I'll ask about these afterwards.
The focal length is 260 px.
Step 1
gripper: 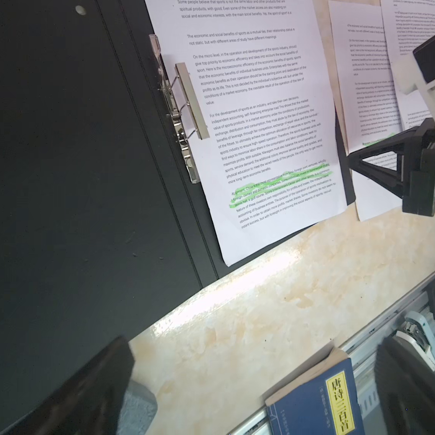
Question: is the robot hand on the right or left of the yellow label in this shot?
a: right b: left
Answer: b

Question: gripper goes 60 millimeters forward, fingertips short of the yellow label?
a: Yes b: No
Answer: a

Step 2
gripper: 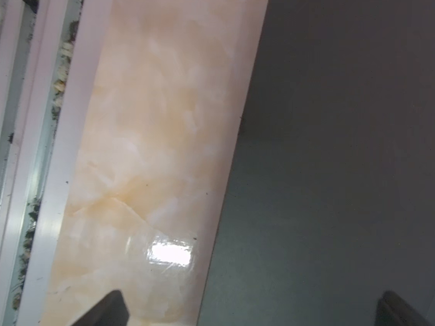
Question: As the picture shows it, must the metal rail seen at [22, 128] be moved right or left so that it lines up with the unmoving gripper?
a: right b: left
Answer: a

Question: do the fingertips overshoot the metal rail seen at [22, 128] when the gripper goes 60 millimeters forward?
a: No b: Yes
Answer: a

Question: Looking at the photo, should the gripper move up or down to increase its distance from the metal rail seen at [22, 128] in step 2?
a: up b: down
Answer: b

